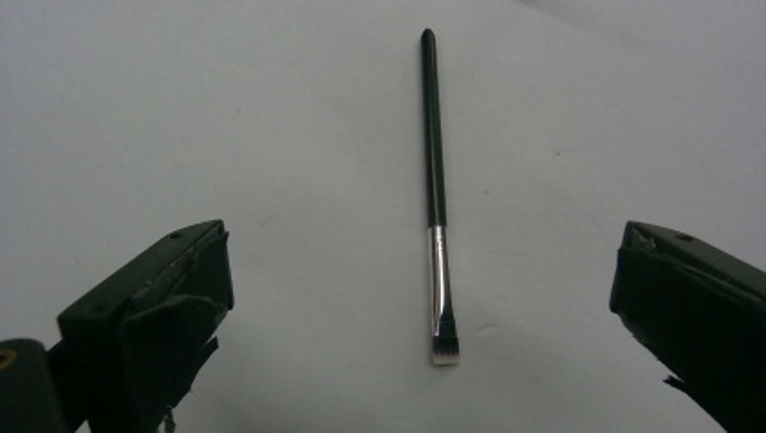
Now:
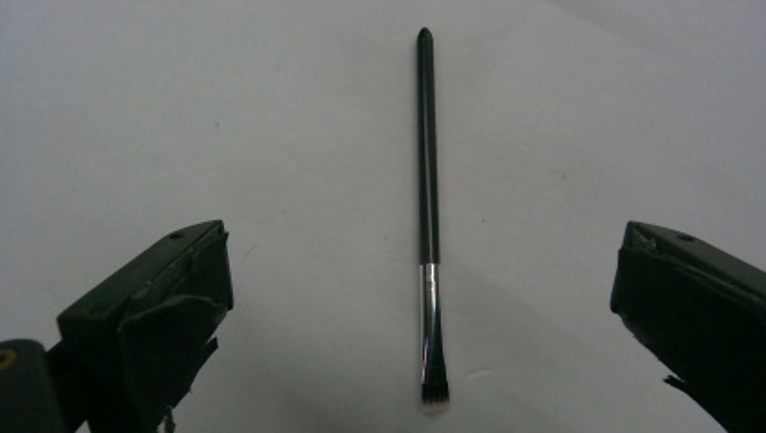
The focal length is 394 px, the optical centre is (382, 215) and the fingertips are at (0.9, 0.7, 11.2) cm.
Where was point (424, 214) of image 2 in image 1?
[431, 184]
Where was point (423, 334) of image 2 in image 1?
[433, 292]
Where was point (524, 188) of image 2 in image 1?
[524, 164]
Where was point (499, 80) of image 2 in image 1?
[497, 72]
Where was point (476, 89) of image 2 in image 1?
[476, 80]
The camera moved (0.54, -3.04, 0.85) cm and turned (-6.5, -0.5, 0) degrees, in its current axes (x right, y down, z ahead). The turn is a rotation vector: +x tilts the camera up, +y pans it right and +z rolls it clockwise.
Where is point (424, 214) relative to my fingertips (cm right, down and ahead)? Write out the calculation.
Match in image 1: (431, 184)
Lens distortion: small
With the camera's turn undone = (431, 184) rotated by (6.5, 0.5, 0) degrees = (435, 138)
Shift in y = 138 − 214 = -76 px
Pixels from centre = 138 − 215 = -77 px
Depth = (focal length × move down − pixels from centre × move ahead) / shift = (394 × (-3.04) − (-77) × 0.85) / (-76) = (-1197.76 − (-65.45)) / (-76) = -1132.31 / (-76) = 14.9 cm
Right of the camera = (x − centre x) × depth / focal length = (424 − 382) × 14.9 / 394 = 1.6 cm
Down from the camera = (y − centre y) × depth / focal length = (214 − 215) × 14.9 / 394 = 0.0 cm
From the fingertips = (right, down, depth) − fingertips = (1.6, 0.0, 14.9) − (0.9, 0.7, 11.2) = (0.7, -0.7, 3.7) cm
Is that point where the fingertips would close? no
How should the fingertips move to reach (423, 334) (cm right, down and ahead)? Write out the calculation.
Match in image 1: (433, 292)
Lens distortion: small
With the camera's turn undone = (433, 292) rotated by (6.5, 0.5, 0) degrees = (436, 246)
Shift in y = 246 − 334 = -88 px
Pixels from centre = 246 − 215 = 31 px
Depth = (focal length × move down − pixels from centre × move ahead) / shift = (394 × (-3.04) − 31 × 0.85) / (-88) = (-1197.76 − 26.35) / (-88) = -1224.11 / (-88) = 13.9 cm
Right of the camera = (x − centre x) × depth / focal length = (423 − 382) × 13.9 / 394 = 1.4 cm
Down from the camera = (y − centre y) × depth / focal length = (334 − 215) × 13.9 / 394 = 4.2 cm
From the fingertips = (right, down, depth) − fingertips = (1.4, 4.2, 13.9) − (0.9, 0.7, 11.2) = (0.5, 3.5, 2.7) cm
Is that point where the fingertips would close? no
